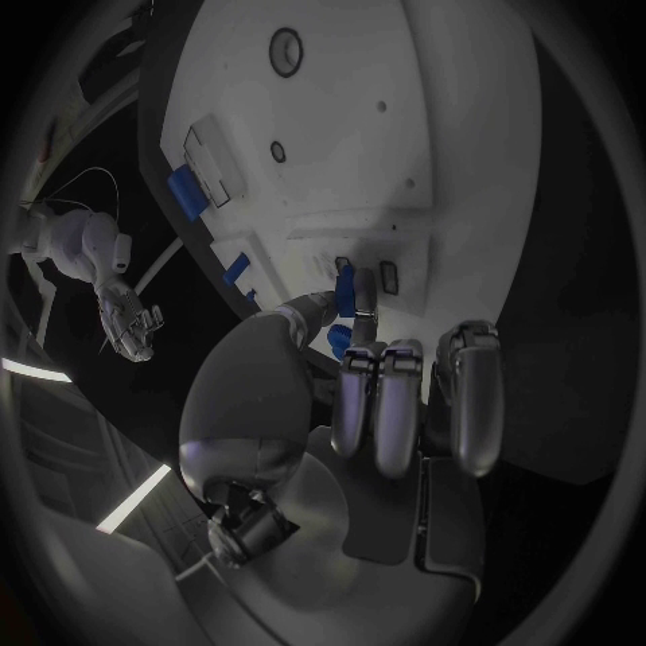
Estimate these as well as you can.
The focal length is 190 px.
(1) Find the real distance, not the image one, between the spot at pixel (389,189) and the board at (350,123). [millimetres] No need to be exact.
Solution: 32
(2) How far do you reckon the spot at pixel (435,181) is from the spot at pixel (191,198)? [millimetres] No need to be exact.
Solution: 260
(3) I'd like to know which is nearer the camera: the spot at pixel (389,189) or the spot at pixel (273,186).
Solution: spot at pixel (389,189)
